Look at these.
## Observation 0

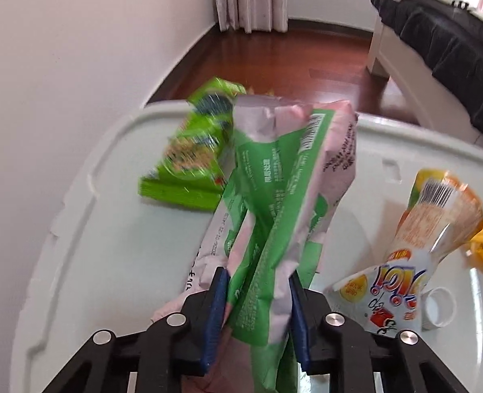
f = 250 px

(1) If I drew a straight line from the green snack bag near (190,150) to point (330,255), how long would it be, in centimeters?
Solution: 12.9 cm
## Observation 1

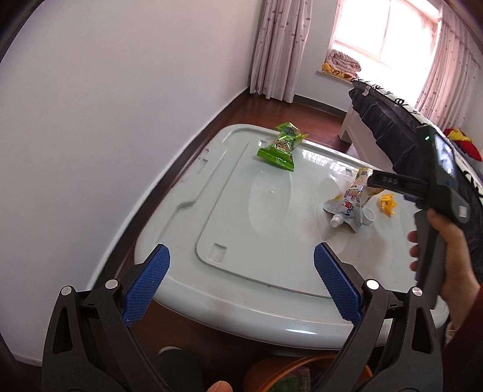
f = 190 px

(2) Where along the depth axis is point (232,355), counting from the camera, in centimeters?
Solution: 38.0 cm
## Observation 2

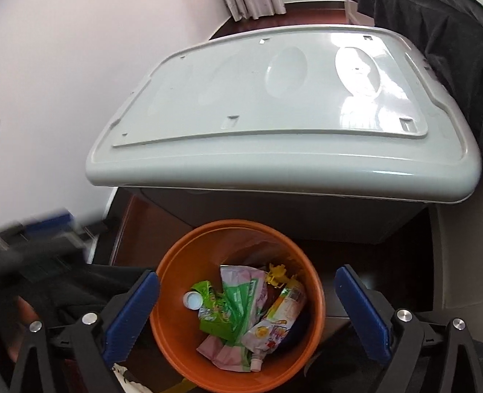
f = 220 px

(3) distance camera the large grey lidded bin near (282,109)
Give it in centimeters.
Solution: 26.8 cm
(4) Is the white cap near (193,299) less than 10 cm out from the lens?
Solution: No
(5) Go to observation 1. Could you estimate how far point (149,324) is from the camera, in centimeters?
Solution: 40.2 cm
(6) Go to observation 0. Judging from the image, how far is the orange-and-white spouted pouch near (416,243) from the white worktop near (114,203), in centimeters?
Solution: 24.0 cm
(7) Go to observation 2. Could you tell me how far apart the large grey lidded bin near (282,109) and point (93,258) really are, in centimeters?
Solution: 71.7 cm
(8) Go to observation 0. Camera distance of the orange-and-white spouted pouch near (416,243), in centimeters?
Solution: 11.9 cm
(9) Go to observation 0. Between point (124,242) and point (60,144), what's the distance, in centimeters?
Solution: 44.0 cm
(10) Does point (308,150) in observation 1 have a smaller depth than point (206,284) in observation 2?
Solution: No
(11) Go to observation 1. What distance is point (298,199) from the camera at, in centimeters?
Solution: 31.6 cm
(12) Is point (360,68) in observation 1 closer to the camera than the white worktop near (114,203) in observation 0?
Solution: No
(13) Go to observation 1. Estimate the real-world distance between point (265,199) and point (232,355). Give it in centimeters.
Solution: 45.7 cm
